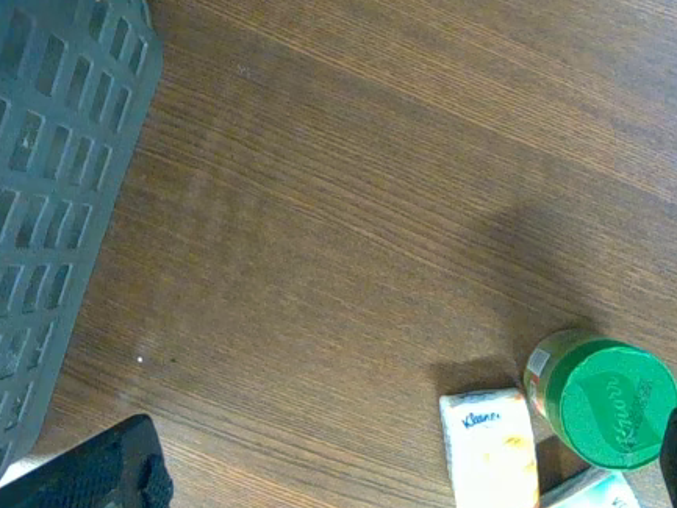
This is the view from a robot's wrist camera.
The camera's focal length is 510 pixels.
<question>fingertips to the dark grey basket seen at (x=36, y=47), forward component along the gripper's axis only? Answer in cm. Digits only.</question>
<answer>16.4</answer>
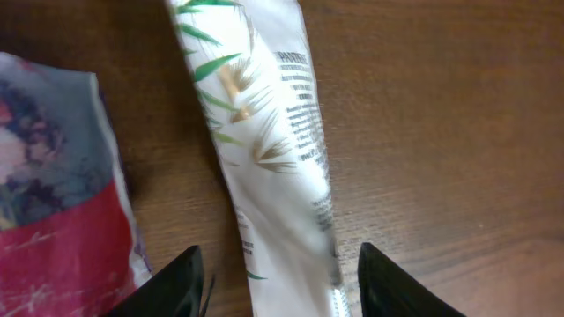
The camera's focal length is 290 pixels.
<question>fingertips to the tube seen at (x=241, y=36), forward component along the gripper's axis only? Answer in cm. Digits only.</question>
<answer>3.1</answer>
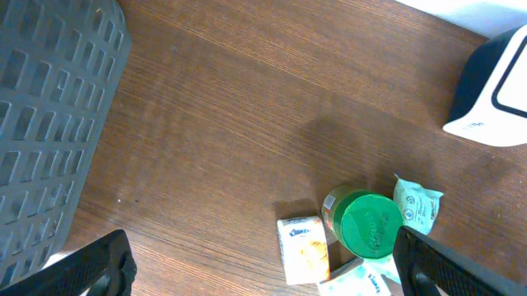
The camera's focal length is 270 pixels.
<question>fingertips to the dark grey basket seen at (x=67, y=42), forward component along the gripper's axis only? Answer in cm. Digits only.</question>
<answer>17.3</answer>
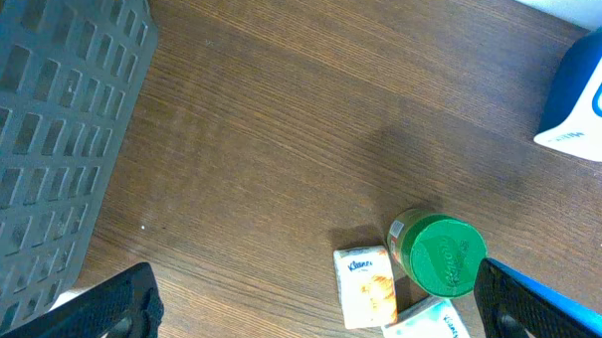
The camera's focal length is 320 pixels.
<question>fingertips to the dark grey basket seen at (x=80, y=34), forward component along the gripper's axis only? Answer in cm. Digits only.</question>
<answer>16.8</answer>
